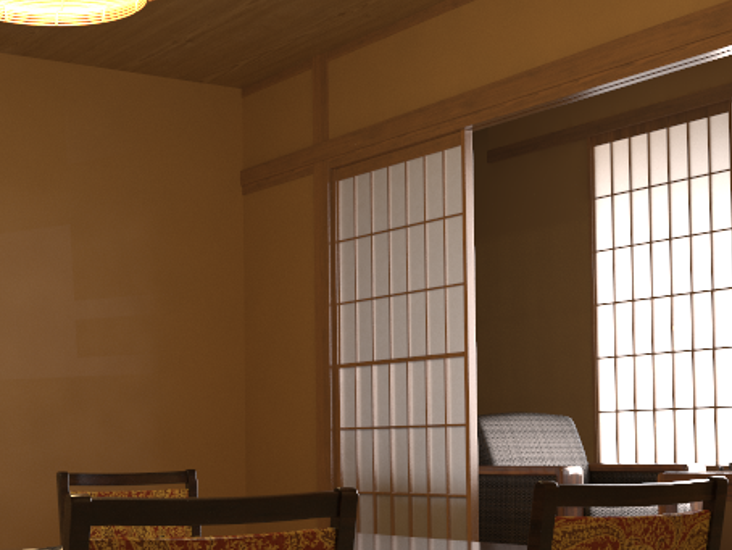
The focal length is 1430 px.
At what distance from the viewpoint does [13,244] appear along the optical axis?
6.73m

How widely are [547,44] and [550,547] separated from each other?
3405 millimetres

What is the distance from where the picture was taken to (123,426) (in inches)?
274

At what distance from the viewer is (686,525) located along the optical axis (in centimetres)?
273

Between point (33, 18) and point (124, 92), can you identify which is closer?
point (33, 18)

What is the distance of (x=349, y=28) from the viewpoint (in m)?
6.53

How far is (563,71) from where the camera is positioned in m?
5.53

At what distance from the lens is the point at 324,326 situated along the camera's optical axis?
677 cm

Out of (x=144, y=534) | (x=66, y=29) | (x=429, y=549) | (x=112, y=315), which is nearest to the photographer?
(x=429, y=549)

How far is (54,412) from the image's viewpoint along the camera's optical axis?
675cm

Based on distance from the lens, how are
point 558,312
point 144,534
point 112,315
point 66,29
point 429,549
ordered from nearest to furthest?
point 429,549 < point 144,534 < point 66,29 < point 112,315 < point 558,312

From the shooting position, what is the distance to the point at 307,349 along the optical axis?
6911 millimetres

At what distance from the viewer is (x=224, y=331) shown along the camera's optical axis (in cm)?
734

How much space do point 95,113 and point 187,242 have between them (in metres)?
0.79

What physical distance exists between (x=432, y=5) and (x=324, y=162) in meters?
1.00

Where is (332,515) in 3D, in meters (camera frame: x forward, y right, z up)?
(2.25, -0.05, -0.38)

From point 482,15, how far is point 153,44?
5.40ft

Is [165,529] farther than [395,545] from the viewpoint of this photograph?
Yes

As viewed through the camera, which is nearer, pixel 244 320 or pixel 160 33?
pixel 160 33

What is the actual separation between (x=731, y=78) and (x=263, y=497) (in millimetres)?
5392

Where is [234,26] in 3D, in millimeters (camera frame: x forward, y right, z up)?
(6470, -590, 1106)

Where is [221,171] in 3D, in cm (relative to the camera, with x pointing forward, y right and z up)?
(744, -75, 53)

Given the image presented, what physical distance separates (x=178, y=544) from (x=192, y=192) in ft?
17.4
